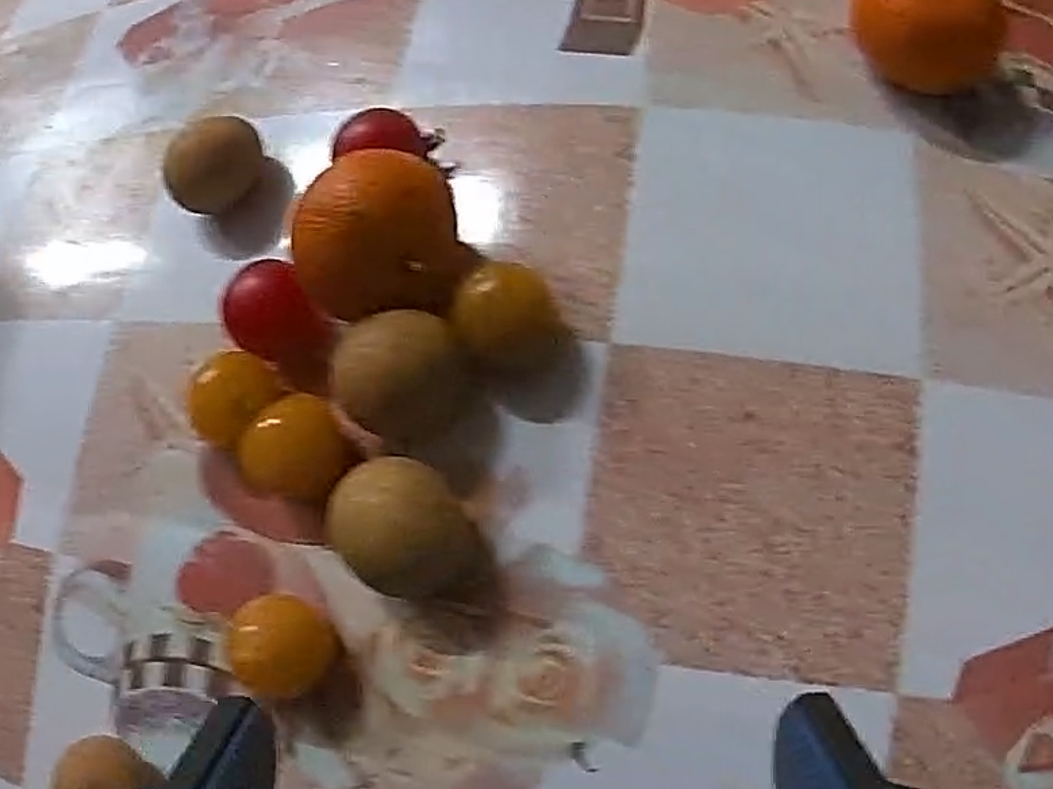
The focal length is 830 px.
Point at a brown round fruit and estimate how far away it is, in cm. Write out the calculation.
Position in the image: (395, 520)
Edge pixels: (357, 469), (441, 591)
Size in pixels = sqrt((441 - 357)**2 + (591 - 469)**2) = 148 px
Physical size ~ 2.8 cm
Depth = focal length * physical size / size in pixels = 830 * 2.8 / 148 = 15.7 cm
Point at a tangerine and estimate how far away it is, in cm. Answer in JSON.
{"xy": [929, 20], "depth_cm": 14.5}
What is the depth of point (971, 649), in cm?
14.3
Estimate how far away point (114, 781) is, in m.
0.156
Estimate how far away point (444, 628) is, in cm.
16.6
